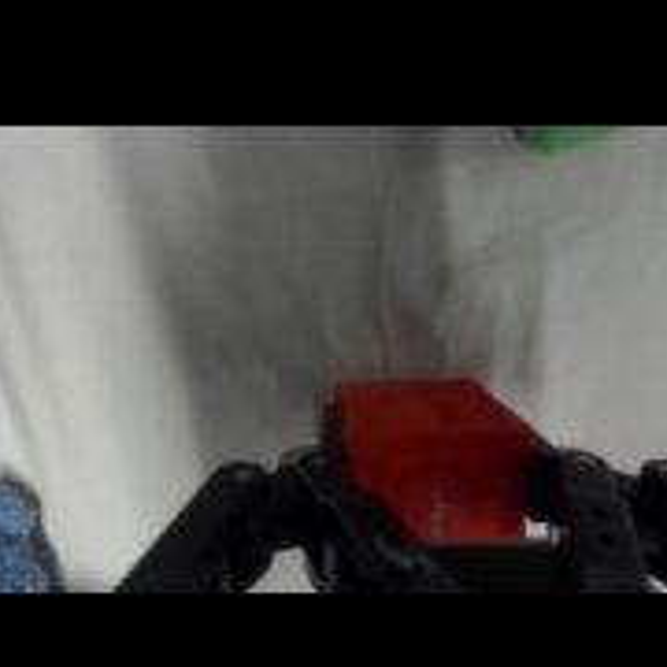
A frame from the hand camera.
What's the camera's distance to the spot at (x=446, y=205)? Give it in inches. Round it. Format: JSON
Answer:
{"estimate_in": 7}
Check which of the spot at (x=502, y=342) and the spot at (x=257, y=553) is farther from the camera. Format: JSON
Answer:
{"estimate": "spot at (x=502, y=342)"}
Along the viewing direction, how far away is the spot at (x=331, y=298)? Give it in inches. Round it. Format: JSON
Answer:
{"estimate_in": 7}
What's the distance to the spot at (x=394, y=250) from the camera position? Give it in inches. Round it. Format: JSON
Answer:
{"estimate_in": 7}
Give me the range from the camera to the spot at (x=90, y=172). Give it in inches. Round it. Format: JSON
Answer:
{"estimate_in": 6}
